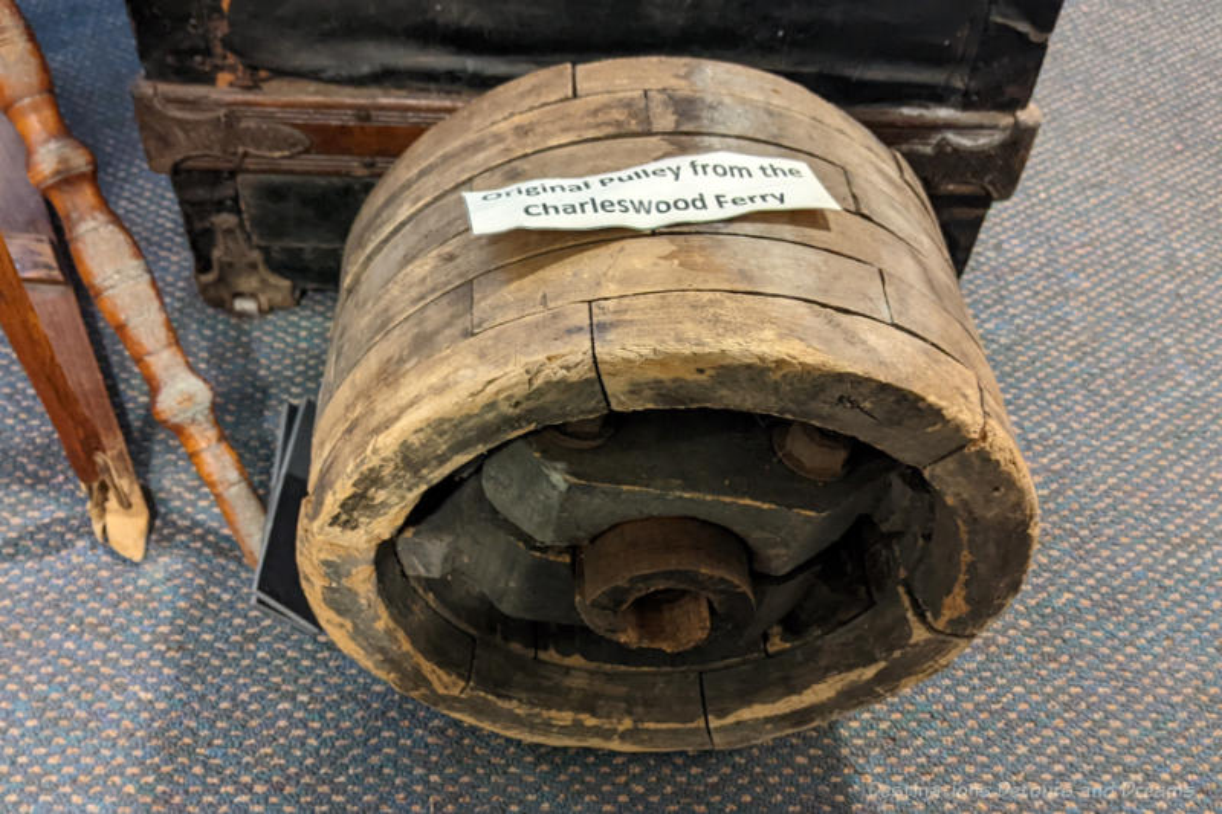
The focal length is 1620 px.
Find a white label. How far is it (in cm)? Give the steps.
Pixel: (653, 196)
Edge pixels: (469, 211), (817, 180)
Span in pixels = sqrt((817 - 469)^2 + (211 - 180)^2) = 349 px
True span: about 18.1 cm
Distance from the camera = focal length * true span / span in pixels = 1620 * 18.1 / 349 = 84.0 cm
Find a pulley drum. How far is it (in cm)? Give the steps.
Pixel: (659, 431)
Edge pixels: (323, 388), (1025, 474)
Span in pixels = sqrt((1025 - 323)^2 + (474 - 388)^2) = 707 px
True span: about 38.7 cm
Distance from the camera = focal length * true span / span in pixels = 1620 * 38.7 / 707 = 88.7 cm
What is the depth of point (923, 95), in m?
1.126
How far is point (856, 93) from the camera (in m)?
1.121
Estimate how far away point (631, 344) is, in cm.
77.3
